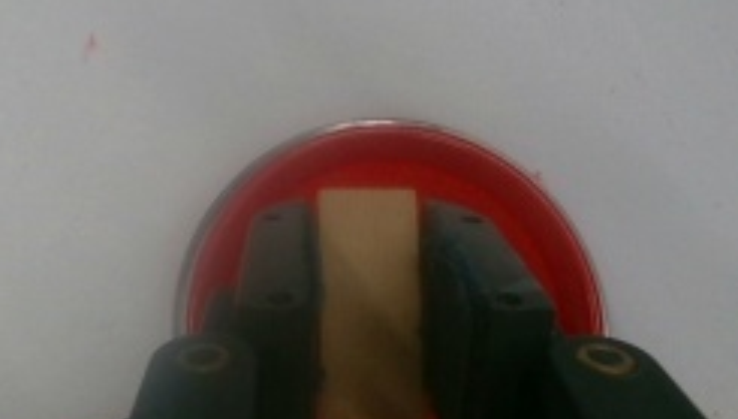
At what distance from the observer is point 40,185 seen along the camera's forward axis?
0.425 feet

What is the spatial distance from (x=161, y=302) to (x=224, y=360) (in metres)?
0.06

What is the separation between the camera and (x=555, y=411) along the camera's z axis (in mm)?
68

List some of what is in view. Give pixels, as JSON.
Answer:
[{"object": "wooden stamp", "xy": [369, 308]}]

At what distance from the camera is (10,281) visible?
0.12m

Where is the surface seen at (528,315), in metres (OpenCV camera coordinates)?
(0.018, 0.012, 0.074)

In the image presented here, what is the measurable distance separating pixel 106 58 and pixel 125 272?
0.05 m

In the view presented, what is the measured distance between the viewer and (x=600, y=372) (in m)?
0.07

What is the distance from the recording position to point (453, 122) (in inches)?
5.84

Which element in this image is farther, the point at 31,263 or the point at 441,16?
the point at 441,16

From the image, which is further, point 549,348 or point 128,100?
point 128,100

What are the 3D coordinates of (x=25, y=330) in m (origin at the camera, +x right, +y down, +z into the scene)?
(-0.067, 0.023, 0.121)

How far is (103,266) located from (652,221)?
11.7cm

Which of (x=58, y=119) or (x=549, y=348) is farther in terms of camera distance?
(x=58, y=119)

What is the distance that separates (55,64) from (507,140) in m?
0.10

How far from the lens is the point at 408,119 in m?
0.15

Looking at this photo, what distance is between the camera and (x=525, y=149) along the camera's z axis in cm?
14.9

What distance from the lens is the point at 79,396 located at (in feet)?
0.39
